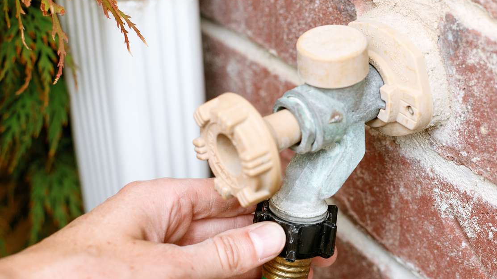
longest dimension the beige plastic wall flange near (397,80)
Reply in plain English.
close to 64 mm
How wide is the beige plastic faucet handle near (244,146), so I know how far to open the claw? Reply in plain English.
About 58 mm.
